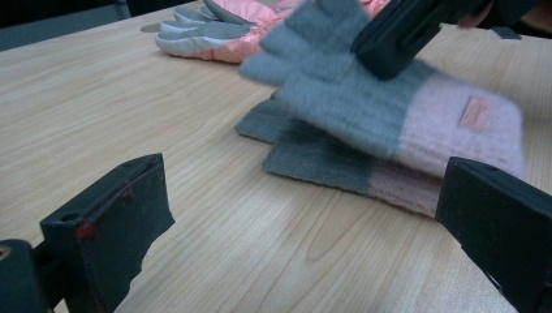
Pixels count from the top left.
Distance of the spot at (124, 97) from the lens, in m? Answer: Approximately 0.262 m
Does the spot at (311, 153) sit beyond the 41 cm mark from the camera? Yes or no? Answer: No
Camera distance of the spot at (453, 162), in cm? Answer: Approximately 8.5 cm
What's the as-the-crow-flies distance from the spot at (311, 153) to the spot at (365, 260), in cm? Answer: Approximately 7.3 cm
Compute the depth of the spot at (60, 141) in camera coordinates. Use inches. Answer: Approximately 8.3 in
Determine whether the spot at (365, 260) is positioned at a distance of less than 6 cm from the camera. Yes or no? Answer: No
